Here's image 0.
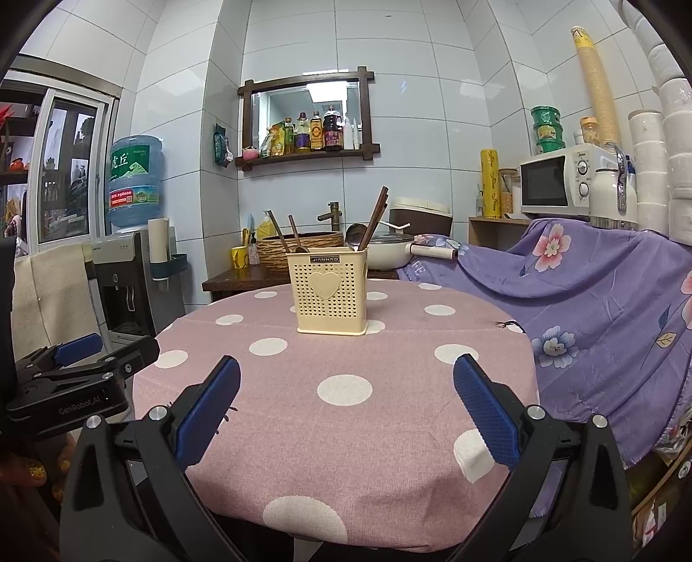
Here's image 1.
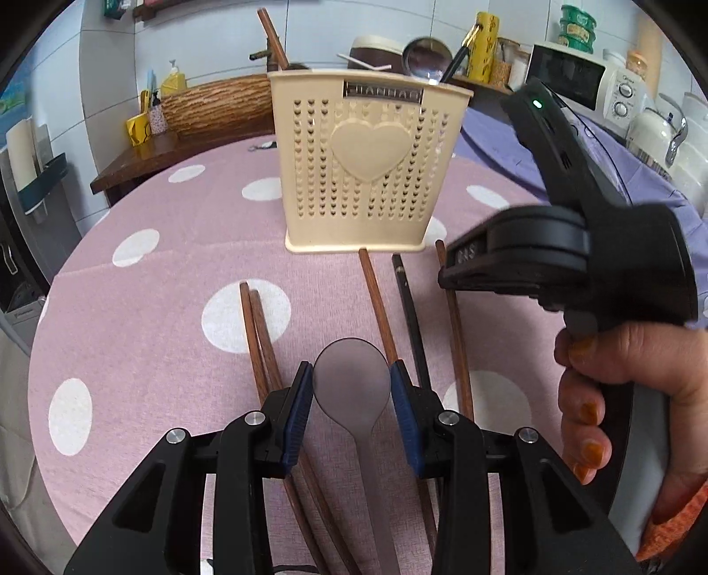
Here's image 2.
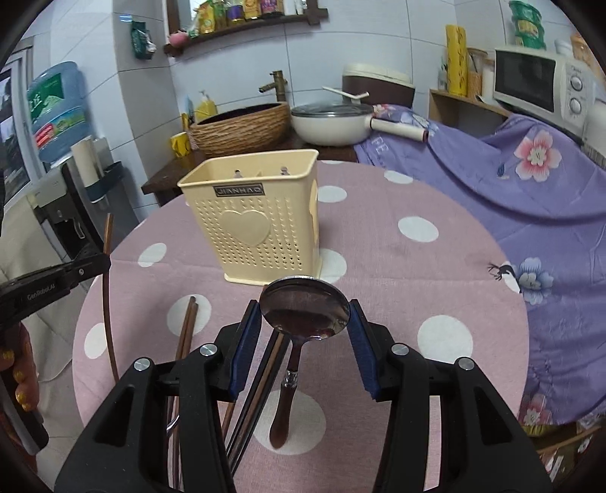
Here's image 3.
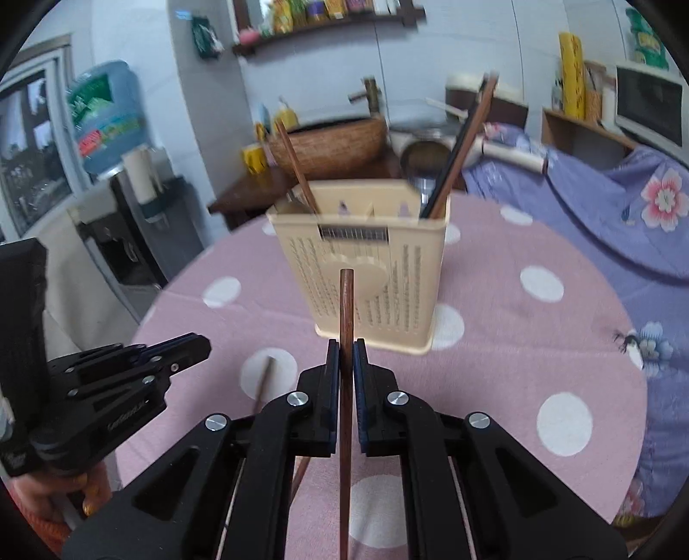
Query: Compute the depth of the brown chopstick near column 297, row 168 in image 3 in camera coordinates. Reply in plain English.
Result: Maybe 24.1 centimeters.
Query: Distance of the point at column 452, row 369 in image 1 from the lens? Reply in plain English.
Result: That's 17.2 centimeters.
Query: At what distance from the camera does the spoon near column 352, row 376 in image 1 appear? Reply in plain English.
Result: Estimated at 11.2 centimeters.
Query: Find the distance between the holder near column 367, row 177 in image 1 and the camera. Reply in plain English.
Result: I'd estimate 19.0 centimeters.
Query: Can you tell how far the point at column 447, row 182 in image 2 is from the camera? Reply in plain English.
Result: That's 55.2 centimeters.
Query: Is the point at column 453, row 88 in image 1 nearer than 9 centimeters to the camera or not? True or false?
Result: false
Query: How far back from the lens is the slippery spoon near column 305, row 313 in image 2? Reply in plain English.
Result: Approximately 11.4 centimeters.
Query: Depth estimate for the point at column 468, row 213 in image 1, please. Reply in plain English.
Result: Looks like 31.6 centimeters.
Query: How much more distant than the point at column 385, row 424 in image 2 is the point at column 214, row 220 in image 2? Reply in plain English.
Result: I'd say 8.5 centimeters.
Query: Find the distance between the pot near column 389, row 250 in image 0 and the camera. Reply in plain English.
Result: About 96.2 centimeters from the camera.
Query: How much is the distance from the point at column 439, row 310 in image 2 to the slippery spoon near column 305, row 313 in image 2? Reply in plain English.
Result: 20.9 centimeters
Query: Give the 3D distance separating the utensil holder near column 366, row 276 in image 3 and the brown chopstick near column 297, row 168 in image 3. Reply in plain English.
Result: 12.6 centimeters or so.
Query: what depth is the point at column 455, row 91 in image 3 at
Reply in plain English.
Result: 64.7 centimeters, roughly.
